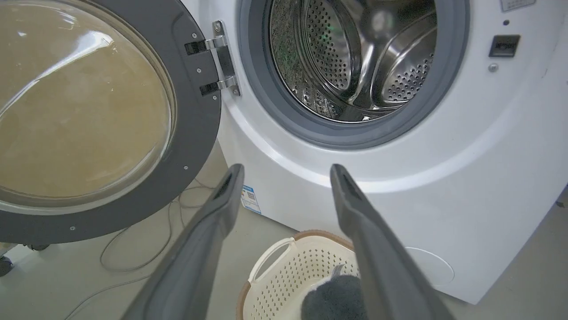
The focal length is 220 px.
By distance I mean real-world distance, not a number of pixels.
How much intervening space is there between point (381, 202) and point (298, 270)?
0.241m

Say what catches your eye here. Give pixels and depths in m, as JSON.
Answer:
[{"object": "drum", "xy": [355, 58], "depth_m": 0.654}]

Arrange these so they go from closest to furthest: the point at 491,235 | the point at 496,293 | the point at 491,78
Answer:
the point at 491,78, the point at 491,235, the point at 496,293

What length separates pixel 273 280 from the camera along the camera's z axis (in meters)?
0.434

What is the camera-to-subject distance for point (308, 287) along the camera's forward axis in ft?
1.618

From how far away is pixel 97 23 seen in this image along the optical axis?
30.5 centimetres

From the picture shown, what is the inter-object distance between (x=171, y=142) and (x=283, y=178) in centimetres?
24.7

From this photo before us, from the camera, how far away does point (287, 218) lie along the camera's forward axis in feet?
1.971

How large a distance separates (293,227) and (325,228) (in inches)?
4.57

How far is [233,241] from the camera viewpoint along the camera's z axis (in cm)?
64.6

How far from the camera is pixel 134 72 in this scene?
1.143ft

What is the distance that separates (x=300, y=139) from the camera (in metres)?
0.441

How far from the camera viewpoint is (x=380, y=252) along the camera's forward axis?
2.64 inches

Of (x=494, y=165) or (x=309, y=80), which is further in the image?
(x=309, y=80)

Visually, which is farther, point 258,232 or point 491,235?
point 258,232

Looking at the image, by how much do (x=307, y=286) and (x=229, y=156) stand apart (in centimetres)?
37.2

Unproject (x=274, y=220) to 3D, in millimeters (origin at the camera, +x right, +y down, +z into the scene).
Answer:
(-26, 186, 650)

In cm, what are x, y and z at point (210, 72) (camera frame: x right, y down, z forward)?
(-13.9, -16.1, 41.3)
